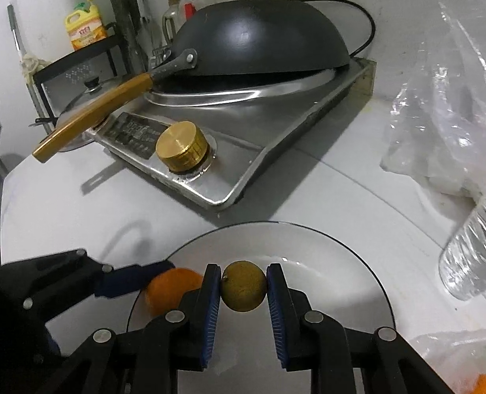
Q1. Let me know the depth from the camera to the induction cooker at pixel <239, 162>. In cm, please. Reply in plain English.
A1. The induction cooker at pixel <239, 162> appears at a camera distance of 18.0 cm.

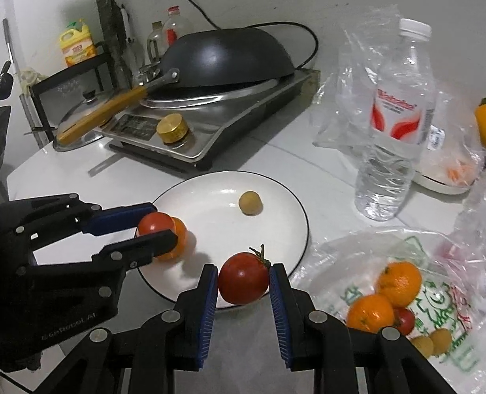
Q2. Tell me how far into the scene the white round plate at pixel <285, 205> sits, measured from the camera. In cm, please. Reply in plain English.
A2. From where the picture was taken, the white round plate at pixel <285, 205> is about 26.2 cm away.

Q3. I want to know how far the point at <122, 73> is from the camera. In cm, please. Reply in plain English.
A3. From the viewpoint of this photo, the point at <122, 73> is 88.0 cm away.

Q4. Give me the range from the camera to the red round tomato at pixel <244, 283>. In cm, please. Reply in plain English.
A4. From the lens, the red round tomato at pixel <244, 283> is about 11.2 cm away.

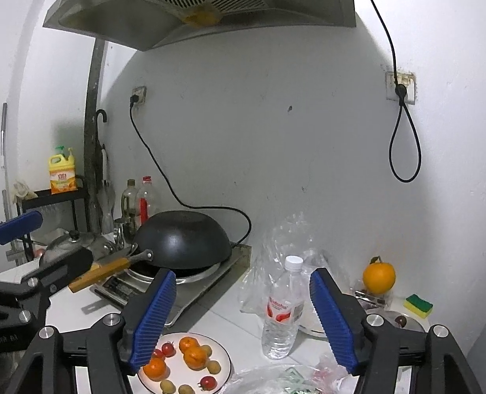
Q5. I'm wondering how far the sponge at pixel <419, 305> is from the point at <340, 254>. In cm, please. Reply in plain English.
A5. The segment joining the point at <340, 254> and the sponge at pixel <419, 305> has a length of 31.3 cm.

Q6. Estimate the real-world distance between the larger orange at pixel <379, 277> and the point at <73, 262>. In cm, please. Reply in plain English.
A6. The actual distance between the larger orange at pixel <379, 277> and the point at <73, 262> is close to 64.8 cm.

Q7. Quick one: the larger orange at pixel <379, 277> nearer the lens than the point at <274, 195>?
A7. Yes

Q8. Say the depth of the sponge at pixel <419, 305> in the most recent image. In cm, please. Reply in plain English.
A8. The distance from the camera to the sponge at pixel <419, 305> in the most recent image comes out to 53.3 cm.

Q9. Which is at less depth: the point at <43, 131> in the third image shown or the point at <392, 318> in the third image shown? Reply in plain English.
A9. In the depth comparison of the point at <43, 131> in the third image shown and the point at <392, 318> in the third image shown, the closer one is the point at <392, 318> in the third image shown.

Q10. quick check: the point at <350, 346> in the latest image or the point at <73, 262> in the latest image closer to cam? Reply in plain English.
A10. Looking at the point at <350, 346> in the latest image and the point at <73, 262> in the latest image, what sits nearer the lens is the point at <350, 346> in the latest image.

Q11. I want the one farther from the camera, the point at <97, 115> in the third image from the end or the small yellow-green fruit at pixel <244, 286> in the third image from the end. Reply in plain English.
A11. Of the point at <97, 115> in the third image from the end and the small yellow-green fruit at pixel <244, 286> in the third image from the end, the more remote from the camera is the point at <97, 115> in the third image from the end.

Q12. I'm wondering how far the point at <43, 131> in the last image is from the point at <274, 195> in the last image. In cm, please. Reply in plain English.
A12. distance from the point at <274, 195> in the last image to the point at <43, 131> in the last image is roughly 117.5 cm

